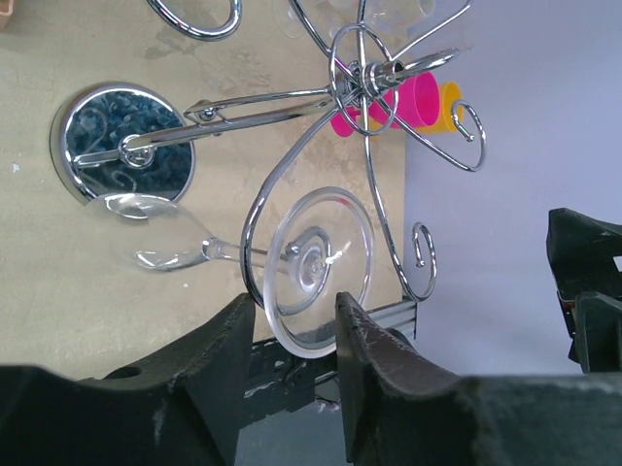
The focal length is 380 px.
For this photo, is the point at (536, 319) or the point at (416, 121) closer to the camera?
=> the point at (416, 121)
For this photo, is the point at (180, 92) or the point at (522, 283) closer to the camera?
=> the point at (180, 92)
For this photo, is the point at (135, 238) or the point at (418, 345) closer to the camera?
=> the point at (135, 238)
Estimate the distance from the camera to the point at (136, 106). In inches, please.
=> 15.8 inches
Give an estimate of the distance between the point at (536, 319) and the point at (418, 345). In inches, please.
=> 10.4 inches
